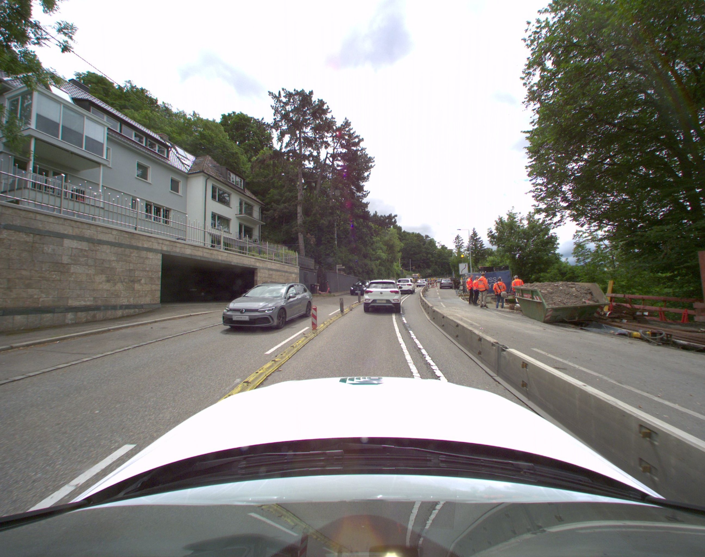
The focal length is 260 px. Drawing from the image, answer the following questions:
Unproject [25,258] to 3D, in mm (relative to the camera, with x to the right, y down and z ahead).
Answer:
(-9084, -499, 7228)

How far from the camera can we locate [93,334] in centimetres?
695

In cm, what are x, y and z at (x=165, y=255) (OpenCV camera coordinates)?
(-838, -92, 1154)

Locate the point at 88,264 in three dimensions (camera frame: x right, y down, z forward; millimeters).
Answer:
(-8738, -392, 8584)

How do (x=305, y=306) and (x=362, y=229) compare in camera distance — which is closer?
(x=305, y=306)

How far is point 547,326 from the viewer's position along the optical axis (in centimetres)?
869

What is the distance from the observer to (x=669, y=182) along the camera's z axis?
8.71 metres

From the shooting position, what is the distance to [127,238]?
31.9ft

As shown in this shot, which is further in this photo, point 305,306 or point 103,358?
point 305,306

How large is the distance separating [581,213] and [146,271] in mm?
21711

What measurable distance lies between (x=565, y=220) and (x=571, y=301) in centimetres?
1026

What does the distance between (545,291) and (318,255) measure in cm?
2923

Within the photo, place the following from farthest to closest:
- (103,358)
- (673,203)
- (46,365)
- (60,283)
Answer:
(673,203) > (60,283) > (103,358) > (46,365)

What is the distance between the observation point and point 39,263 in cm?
750

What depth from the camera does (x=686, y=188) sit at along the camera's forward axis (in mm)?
8580

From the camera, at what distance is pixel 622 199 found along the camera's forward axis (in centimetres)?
1347

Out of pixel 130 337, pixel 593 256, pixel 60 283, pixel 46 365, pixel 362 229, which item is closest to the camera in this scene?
pixel 46 365

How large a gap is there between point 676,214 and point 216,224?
3214 centimetres

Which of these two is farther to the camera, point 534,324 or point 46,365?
point 534,324

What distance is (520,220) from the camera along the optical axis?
2511cm

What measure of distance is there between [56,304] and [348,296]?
58.4ft

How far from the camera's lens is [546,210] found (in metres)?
14.1

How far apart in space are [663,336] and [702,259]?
12.9 ft
